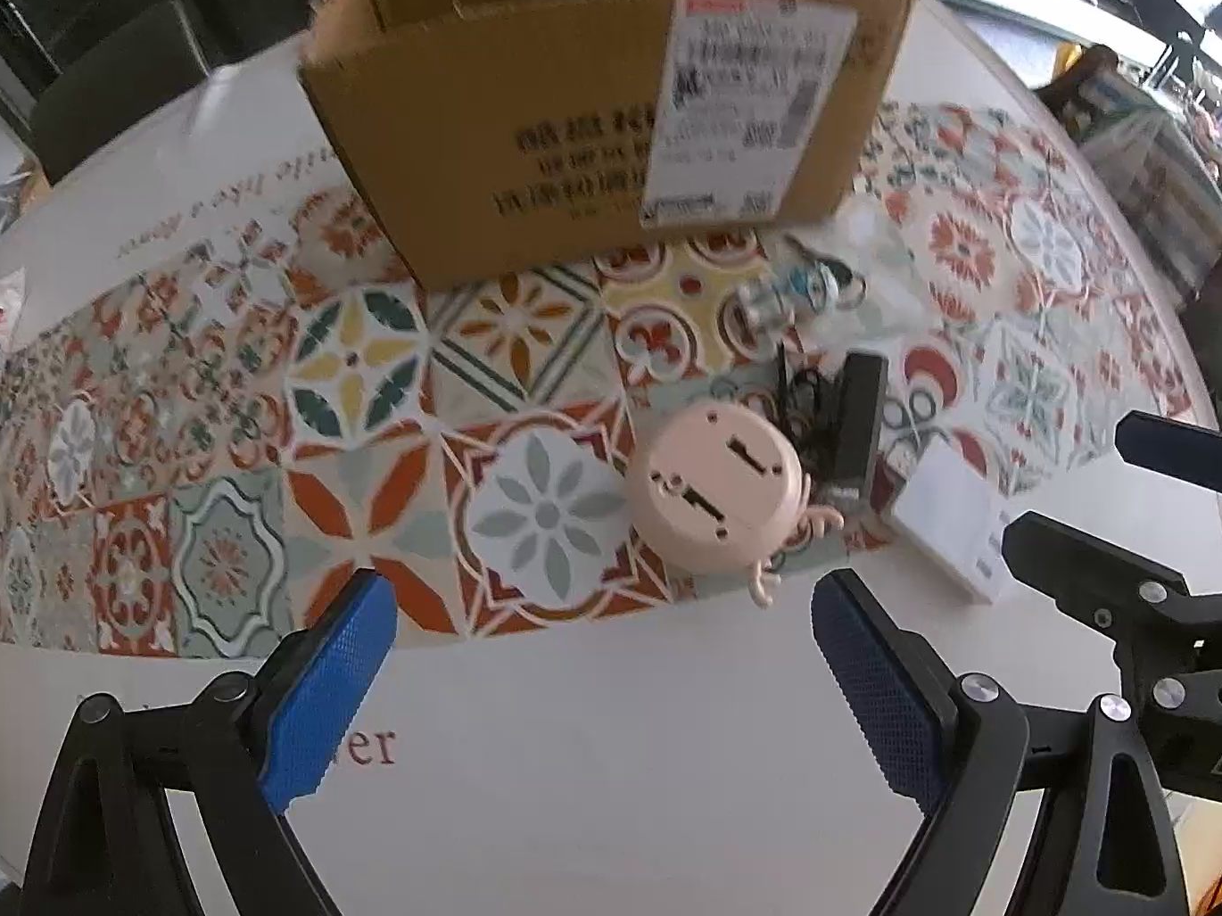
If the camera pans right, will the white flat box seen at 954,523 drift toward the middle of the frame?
yes
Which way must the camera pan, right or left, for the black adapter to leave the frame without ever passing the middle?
left
